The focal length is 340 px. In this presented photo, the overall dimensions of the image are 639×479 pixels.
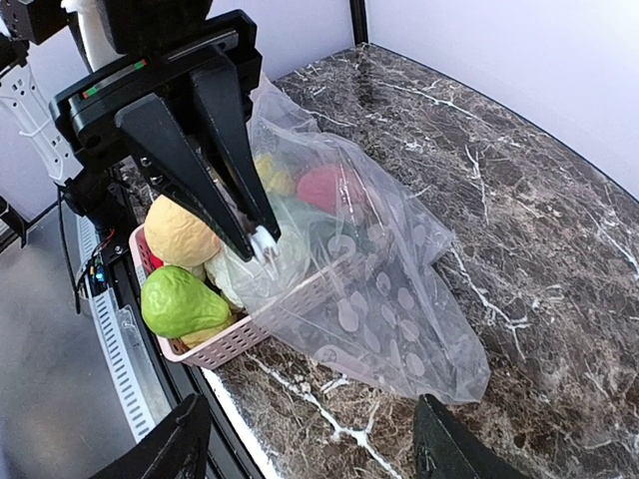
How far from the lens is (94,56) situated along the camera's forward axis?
0.112 metres

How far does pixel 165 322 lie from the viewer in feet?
0.965

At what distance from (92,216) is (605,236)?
0.831 m

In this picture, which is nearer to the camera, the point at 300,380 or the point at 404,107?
the point at 300,380

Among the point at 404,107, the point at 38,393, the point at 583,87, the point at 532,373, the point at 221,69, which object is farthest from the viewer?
the point at 404,107

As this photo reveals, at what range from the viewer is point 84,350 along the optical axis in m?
0.422

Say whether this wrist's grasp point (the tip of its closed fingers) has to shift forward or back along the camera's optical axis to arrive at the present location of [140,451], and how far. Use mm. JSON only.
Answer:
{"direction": "back", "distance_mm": 34}

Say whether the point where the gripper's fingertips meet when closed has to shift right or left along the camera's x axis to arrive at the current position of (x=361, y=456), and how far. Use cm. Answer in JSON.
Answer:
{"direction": "right", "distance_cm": 5.4}

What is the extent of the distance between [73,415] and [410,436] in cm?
45.1

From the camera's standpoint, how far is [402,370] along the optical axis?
1.131 feet

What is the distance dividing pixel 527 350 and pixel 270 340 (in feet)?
1.021

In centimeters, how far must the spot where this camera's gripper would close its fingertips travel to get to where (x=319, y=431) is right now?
28.1

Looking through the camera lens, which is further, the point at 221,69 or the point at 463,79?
the point at 463,79

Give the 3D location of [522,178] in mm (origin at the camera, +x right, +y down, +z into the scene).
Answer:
(343, -100, 475)

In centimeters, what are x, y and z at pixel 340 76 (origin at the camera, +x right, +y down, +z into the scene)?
(7.0, -37.4, 72.0)

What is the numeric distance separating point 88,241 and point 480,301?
25.60 inches

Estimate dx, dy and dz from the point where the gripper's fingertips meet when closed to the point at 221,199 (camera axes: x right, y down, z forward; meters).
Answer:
(-0.035, -0.068, 0.037)

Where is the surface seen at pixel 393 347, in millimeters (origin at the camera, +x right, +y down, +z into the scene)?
(92, 118, 357)

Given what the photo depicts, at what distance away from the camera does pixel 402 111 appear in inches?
24.02

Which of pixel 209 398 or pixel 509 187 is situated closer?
pixel 209 398

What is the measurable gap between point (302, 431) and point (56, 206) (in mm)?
712

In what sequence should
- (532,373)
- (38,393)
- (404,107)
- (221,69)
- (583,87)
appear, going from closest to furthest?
1. (221,69)
2. (532,373)
3. (38,393)
4. (583,87)
5. (404,107)

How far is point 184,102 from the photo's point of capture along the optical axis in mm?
138

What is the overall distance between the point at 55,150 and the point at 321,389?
1.561ft

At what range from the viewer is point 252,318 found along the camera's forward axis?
33.4cm

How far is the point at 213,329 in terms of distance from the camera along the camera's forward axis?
1.098ft

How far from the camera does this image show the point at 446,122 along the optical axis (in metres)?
0.575
